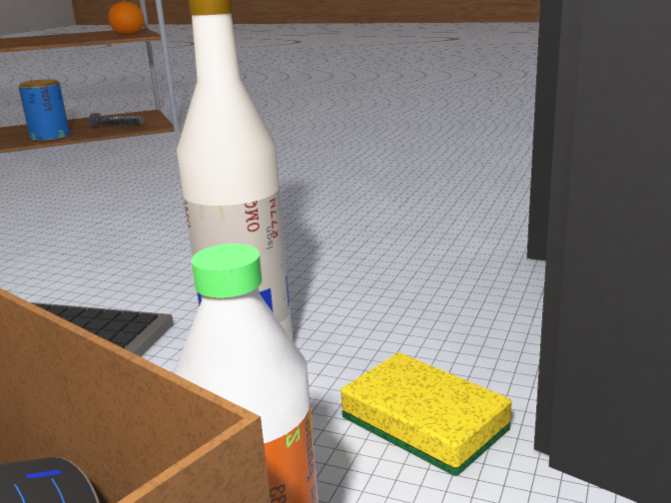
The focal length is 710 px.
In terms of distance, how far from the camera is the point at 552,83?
70.1 centimetres

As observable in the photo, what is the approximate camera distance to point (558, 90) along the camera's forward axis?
0.389 m

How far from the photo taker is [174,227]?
3.092ft

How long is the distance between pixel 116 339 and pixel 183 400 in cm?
37.9

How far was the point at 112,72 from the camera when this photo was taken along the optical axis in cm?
233.5

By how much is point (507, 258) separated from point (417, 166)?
0.396m

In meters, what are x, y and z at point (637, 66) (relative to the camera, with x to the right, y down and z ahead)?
(0.151, -0.093, 0.350)

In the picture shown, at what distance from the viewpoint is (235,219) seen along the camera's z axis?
54.3 centimetres

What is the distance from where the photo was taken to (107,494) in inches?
14.07

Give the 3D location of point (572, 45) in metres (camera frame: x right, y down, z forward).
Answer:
(0.127, -0.110, 0.376)

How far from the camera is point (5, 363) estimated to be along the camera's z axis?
0.389 meters

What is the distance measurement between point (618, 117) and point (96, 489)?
1.076 ft

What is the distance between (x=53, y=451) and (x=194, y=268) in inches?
5.95

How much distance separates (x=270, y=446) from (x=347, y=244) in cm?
54.1

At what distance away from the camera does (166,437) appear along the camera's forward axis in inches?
11.68

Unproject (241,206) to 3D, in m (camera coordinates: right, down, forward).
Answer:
(-0.071, -0.034, 0.540)

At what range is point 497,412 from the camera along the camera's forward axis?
48.7 centimetres
